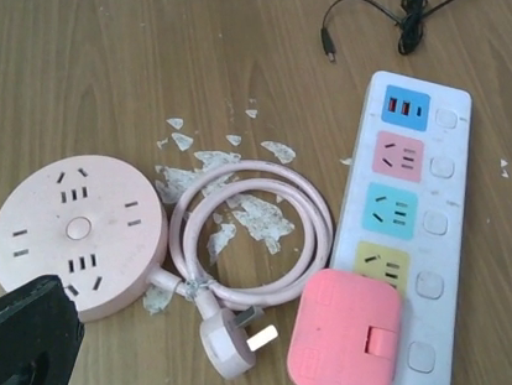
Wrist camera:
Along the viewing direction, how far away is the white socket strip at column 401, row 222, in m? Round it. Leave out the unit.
0.31
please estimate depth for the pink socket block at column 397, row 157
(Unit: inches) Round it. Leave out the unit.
13
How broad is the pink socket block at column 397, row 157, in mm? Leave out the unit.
34
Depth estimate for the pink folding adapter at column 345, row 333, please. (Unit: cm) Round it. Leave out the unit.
26
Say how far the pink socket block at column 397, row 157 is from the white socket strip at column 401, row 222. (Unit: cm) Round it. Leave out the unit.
5
